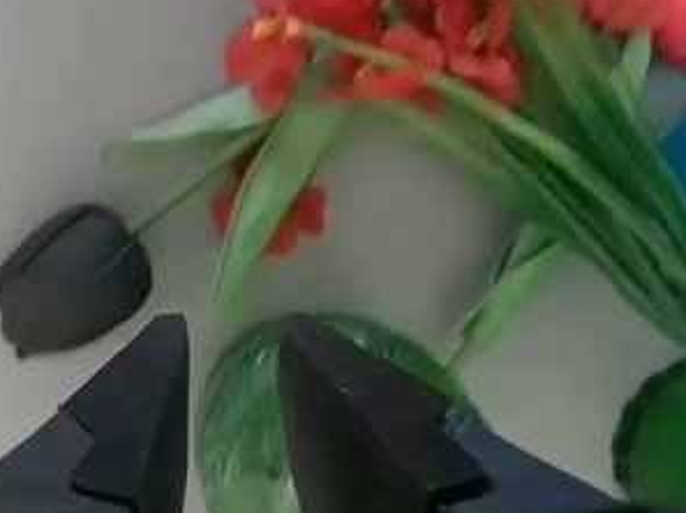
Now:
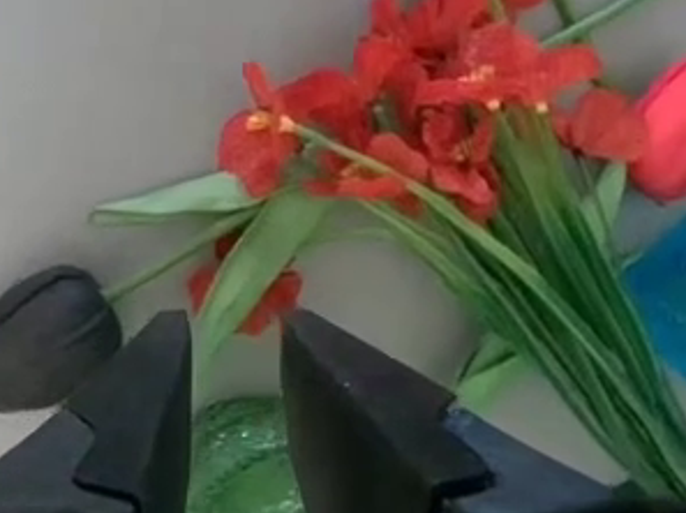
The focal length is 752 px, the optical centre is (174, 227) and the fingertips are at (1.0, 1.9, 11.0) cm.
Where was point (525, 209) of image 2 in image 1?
[550, 88]
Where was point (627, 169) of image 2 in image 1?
[651, 36]
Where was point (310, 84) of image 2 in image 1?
out of view
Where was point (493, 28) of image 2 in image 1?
out of view
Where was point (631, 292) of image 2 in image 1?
[669, 163]
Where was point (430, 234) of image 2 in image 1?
[454, 126]
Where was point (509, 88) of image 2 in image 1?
out of view
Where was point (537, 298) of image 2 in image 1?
[572, 178]
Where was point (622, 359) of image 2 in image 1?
[665, 230]
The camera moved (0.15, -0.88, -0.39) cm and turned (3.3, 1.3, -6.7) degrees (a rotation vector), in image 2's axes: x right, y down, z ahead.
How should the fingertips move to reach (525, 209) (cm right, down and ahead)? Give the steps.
Same point in image 1: (550, 88)
Lens distortion: small
With the camera's turn undone = (550, 88) rotated by (-3.3, -1.3, 6.7) degrees = (537, 176)
Shift in y = 176 - 209 = -33 px
Pixels from centre = 176 - 227 = -51 px
Depth = (focal length * move down - pixels from centre * move ahead) / shift = (752 * (-0.88) - (-51) * (-0.39)) / (-33) = (-661.76 - 19.89) / (-33) = -681.65 / (-33) = 20.7 cm
Right of the camera = (x - centre x) * depth / focal length = (525 - 174) * 20.7 / 752 = 9.7 cm
Down from the camera = (y - centre y) * depth / focal length = (209 - 227) * 20.7 / 752 = -0.5 cm
Offset = (right, down, depth) - fingertips = (9.7, -0.5, 20.7) - (1.0, 1.9, 11.0) = (8.7, -2.4, 9.7) cm
Between the fingers? no
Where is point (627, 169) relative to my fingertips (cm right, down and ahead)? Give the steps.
Same point in image 1: (651, 36)
Lens distortion: small
With the camera's turn undone = (651, 36) rotated by (-3.3, -1.3, 6.7) degrees = (639, 138)
Shift in y = 138 - 169 = -31 px
Pixels from centre = 138 - 227 = -89 px
Depth = (focal length * move down - pixels from centre * move ahead) / shift = (752 * (-0.88) - (-89) * (-0.39)) / (-31) = (-661.76 - 34.71) / (-31) = -696.47 / (-31) = 22.5 cm
Right of the camera ~ 13.7 cm
Down from the camera ~ -1.7 cm
Offset = (right, down, depth) - fingertips = (13.7, -1.7, 22.5) - (1.0, 1.9, 11.0) = (12.7, -3.6, 11.5) cm
Between the fingers? no
